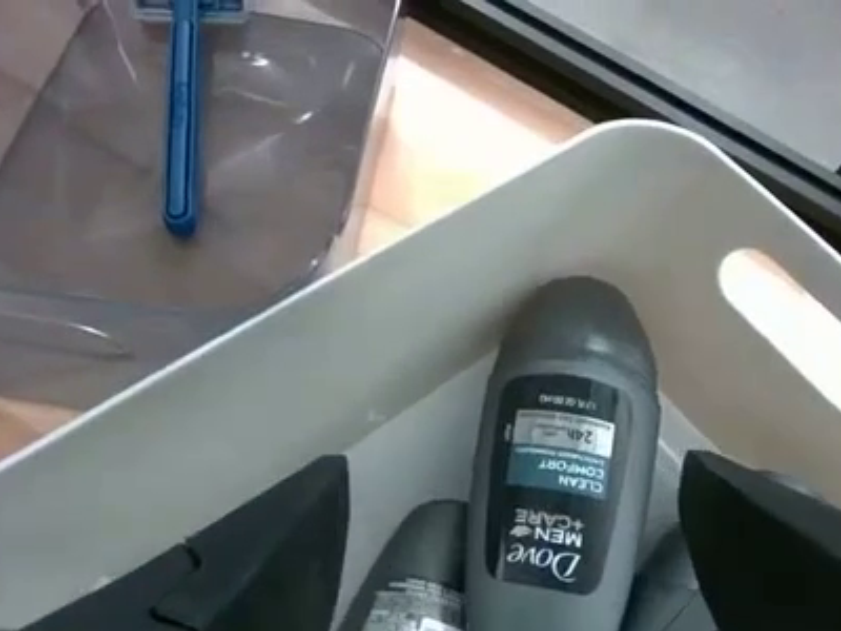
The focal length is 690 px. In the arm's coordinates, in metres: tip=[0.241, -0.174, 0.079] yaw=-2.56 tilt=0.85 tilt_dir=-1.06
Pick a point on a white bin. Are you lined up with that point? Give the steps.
White bin: pixel (350, 371)
Going straight down, the gripper lands at: (494, 562)
Offset right in the image ~ -0.035 m
Offset up in the image ~ 0.043 m
Image right, in the arm's axes = (cos(yaw), sin(yaw)) = (cos(-2.56), sin(-2.56)) = (-0.836, -0.549)
Image up, in the arm's axes = (-sin(yaw), cos(yaw)) = (0.549, -0.836)
Move = offset right * image right + offset up * image up = -0.035 * (-0.836, -0.549) + 0.043 * (0.549, -0.836) = (0.053, -0.017) m
New position = tip + move = (0.241, -0.174) + (0.053, -0.017) = (0.294, -0.191) m
Length of the move = sqrt(0.053**2 + (-0.017)**2) = 0.056 m
Lined up (within 0.02 m)? 0.056 >= 0.02, so no
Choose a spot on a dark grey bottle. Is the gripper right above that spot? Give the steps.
Dark grey bottle: pixel (568, 430)
Going straight down, the gripper lands at: (494, 562)
Offset right in the image ~ 0.018 m
Offset up in the image ~ 0.031 m
Image right, in the arm's axes = (cos(yaw), sin(yaw)) = (cos(-2.56), sin(-2.56)) = (-0.836, -0.549)
Image up, in the arm's axes = (-sin(yaw), cos(yaw)) = (0.549, -0.836)
Move = offset right * image right + offset up * image up = 0.018 * (-0.836, -0.549) + 0.031 * (0.549, -0.836) = (0.002, -0.036) m
New position = tip + move = (0.241, -0.174) + (0.002, -0.036) = (0.243, -0.210) m
Length of the move = sqrt(0.002**2 + (-0.036)**2) = 0.036 m
Lined up (within 0.02 m)? 0.036 >= 0.02, so no
